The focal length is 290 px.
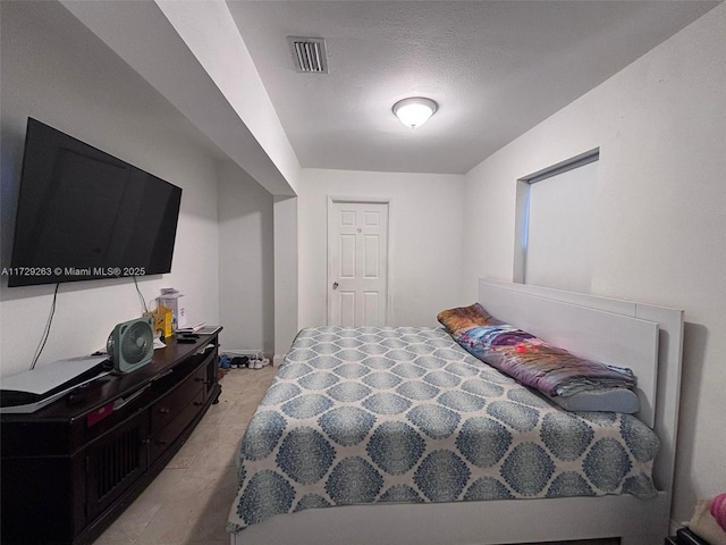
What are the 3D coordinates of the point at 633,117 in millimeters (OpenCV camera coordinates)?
(1485, -850, 1605)

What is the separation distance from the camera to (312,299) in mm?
3811

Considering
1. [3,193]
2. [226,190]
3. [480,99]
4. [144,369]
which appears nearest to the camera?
[3,193]

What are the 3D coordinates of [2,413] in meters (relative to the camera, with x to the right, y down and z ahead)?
(-1.40, 0.55, 1.13)

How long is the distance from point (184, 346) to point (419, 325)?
276cm

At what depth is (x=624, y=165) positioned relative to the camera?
5.45 feet

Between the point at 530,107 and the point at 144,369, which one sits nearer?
the point at 144,369

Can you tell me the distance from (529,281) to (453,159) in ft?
5.18

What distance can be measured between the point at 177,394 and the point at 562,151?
125 inches

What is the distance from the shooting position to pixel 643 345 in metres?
1.40

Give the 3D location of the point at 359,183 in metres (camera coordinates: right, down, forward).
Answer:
(-0.05, -1.14, 3.74)

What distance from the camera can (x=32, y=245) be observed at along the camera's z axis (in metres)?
1.31

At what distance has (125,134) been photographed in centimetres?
201

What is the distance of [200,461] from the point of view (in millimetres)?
1905

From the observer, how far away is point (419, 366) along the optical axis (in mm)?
1919

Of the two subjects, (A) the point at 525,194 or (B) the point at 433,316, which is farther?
(B) the point at 433,316

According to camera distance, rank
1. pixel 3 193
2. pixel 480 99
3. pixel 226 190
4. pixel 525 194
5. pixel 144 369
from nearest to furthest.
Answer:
pixel 3 193, pixel 144 369, pixel 480 99, pixel 525 194, pixel 226 190

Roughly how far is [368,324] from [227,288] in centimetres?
185

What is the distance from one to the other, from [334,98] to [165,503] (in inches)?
104

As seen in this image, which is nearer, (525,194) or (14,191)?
(14,191)

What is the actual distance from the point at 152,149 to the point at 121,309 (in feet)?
4.17

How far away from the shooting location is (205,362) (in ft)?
7.70

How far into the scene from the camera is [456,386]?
5.29 ft
